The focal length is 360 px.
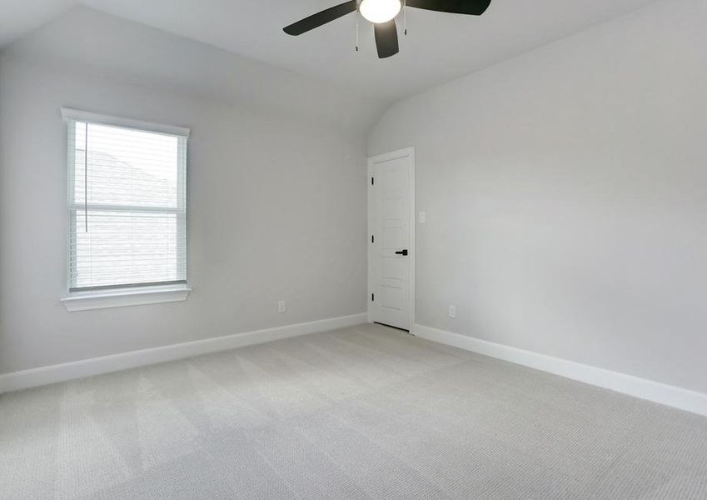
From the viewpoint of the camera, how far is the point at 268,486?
65.5 inches

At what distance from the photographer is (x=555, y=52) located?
2.98m

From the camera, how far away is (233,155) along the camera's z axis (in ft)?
12.2

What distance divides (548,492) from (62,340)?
11.5ft

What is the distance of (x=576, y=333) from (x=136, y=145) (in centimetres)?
408

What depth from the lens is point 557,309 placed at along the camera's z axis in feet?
9.96

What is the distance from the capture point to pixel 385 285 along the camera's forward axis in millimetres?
4672

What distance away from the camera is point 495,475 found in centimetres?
173

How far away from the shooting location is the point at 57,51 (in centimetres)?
269

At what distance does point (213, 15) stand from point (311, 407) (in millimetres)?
2869

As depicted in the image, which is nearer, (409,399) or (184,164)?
(409,399)

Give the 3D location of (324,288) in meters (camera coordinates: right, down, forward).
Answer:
(-0.36, 0.48, 4.46)

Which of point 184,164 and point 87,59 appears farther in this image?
point 184,164

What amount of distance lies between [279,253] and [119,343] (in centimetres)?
172

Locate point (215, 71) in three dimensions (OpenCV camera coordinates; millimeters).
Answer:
(-1257, -1625, 3250)

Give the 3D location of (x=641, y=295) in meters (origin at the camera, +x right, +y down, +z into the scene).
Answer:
(2.08, 0.33, 2.58)

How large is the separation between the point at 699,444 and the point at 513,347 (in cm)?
142

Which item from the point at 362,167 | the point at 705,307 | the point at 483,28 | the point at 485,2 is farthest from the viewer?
the point at 362,167

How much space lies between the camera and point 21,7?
221 cm

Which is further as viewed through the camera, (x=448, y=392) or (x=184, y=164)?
(x=184, y=164)

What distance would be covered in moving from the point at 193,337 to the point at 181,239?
0.96 meters

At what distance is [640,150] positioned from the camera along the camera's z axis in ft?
8.42

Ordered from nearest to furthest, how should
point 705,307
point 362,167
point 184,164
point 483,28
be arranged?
point 705,307
point 483,28
point 184,164
point 362,167
